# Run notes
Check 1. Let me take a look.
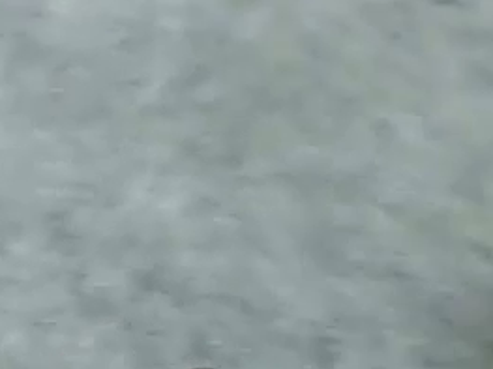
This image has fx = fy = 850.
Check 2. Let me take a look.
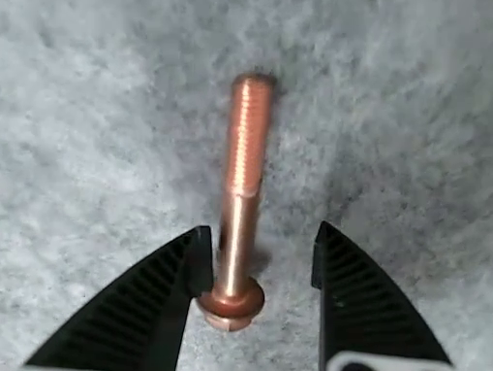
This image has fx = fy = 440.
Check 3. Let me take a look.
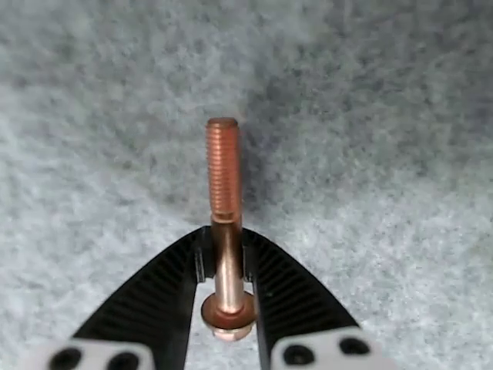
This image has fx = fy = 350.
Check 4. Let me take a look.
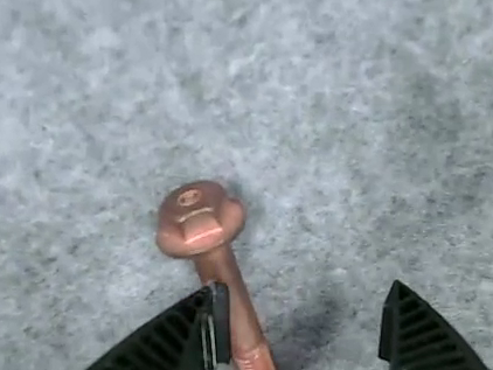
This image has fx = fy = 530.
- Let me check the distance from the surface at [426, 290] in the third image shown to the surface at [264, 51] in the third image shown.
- 10.2 cm
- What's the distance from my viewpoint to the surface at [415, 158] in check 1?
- 25.9 cm
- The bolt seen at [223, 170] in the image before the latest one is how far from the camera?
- 11.0 cm
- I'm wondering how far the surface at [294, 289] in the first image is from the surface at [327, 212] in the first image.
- 2.5 cm
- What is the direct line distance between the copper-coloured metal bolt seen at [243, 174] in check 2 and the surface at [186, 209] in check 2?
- 2.5 cm
